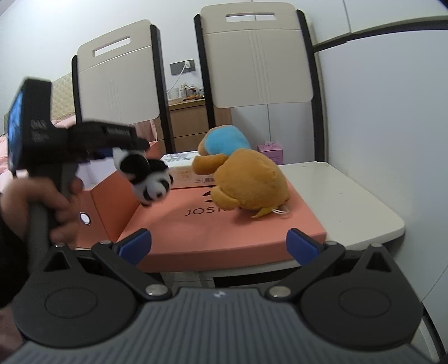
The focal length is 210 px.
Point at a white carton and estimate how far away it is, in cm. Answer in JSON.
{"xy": [182, 168], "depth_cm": 41.2}
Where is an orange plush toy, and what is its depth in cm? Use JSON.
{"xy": [249, 182], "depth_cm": 27.7}
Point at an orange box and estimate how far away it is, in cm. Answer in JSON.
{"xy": [112, 202], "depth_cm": 31.9}
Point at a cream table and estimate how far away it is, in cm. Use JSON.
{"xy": [350, 202], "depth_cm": 35.4}
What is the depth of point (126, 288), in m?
0.06
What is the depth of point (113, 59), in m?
0.51
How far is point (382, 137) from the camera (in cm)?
30.7
